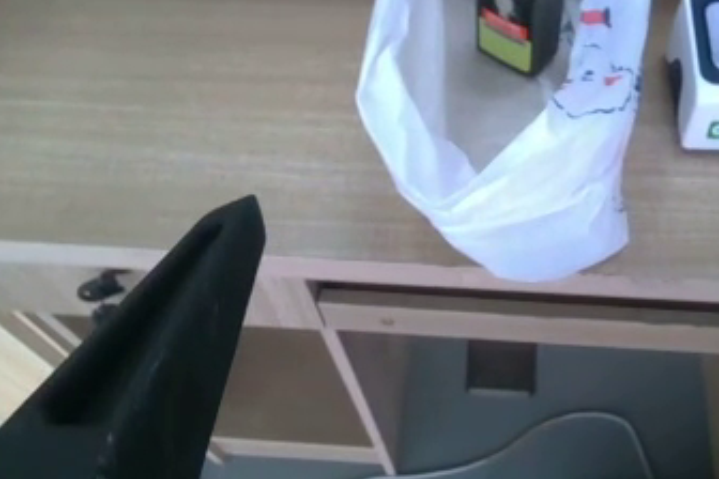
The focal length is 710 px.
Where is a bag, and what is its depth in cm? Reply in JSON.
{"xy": [527, 206], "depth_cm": 40.9}
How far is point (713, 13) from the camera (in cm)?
52.2
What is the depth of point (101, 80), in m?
0.576
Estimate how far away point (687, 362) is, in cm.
120.1
